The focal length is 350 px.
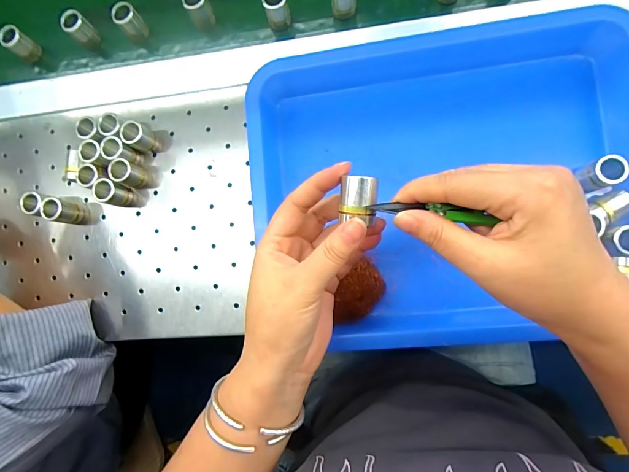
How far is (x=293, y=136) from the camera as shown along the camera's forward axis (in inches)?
13.53

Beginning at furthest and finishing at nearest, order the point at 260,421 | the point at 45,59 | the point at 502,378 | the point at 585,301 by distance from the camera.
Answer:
1. the point at 502,378
2. the point at 45,59
3. the point at 260,421
4. the point at 585,301

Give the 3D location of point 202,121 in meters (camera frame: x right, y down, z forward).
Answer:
(-0.113, -0.115, 0.354)

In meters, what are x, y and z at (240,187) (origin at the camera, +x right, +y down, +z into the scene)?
(-0.074, -0.048, 0.348)

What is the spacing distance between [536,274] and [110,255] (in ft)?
1.200

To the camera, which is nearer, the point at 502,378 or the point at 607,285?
the point at 607,285

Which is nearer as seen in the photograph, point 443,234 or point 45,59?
point 443,234

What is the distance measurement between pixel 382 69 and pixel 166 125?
221 mm

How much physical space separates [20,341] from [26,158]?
0.204 metres

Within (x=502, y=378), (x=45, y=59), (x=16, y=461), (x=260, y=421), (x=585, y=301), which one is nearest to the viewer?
(x=585, y=301)

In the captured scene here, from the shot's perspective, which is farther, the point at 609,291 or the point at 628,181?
the point at 628,181

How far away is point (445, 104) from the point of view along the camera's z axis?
0.340 m

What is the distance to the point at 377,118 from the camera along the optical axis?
354 mm

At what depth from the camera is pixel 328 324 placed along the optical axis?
24.5 centimetres

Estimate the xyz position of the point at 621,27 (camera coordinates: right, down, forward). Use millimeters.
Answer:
(240, -163, 285)

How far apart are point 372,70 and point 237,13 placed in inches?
6.23

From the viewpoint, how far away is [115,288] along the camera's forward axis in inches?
13.87

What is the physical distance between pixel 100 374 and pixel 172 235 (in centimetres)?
15.0

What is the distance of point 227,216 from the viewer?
1.132 feet

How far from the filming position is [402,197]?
208 mm

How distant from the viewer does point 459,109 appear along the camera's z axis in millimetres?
337

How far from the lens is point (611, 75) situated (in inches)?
11.66

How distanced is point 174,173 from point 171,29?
162mm
